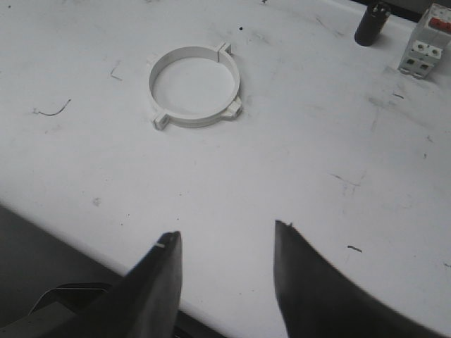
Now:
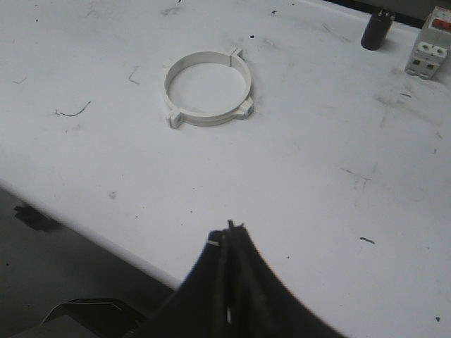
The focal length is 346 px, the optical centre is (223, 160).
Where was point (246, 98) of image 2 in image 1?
[234, 99]
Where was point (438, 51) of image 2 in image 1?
[433, 51]
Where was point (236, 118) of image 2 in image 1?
[224, 119]
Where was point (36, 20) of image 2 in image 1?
[11, 7]
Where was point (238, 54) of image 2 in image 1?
[226, 50]
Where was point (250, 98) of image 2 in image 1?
[239, 99]
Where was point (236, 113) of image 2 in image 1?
[224, 114]
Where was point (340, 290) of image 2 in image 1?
hidden
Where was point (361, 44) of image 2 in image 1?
[355, 38]
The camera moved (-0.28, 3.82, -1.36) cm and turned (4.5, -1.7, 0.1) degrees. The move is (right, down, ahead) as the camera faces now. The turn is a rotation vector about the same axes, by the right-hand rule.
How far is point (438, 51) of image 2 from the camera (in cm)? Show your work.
Same point in image 1: (433, 51)
Lens distortion: small
With the camera's turn undone = (433, 51) rotated by (-4.5, 1.7, -0.1) degrees = (442, 78)
Disparity in y = 78 - 51 = 27 px
Pixels from centre = 78 - 160 = -82 px
Depth = (focal length × move down - pixels from centre × move ahead) / disparity = (346 × 3.82 - (-82) × (-1.36)) / 27 = (1321.72 - 111.52) / 27 = 1210.2 / 27 = 44.8 cm
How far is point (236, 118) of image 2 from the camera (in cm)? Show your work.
Same point in image 1: (224, 119)
Lens distortion: small
With the camera's turn undone = (224, 119) rotated by (-4.5, 1.7, -0.1) degrees = (234, 146)
Disparity in y = 146 - 118 = 28 px
Pixels from centre = 146 - 160 = -14 px
Depth = (focal length × move down - pixels from centre × move ahead) / disparity = (346 × 3.82 - (-14) × (-1.36)) / 28 = (1321.72 - 19.04) / 28 = 1302.68 / 28 = 46.5 cm
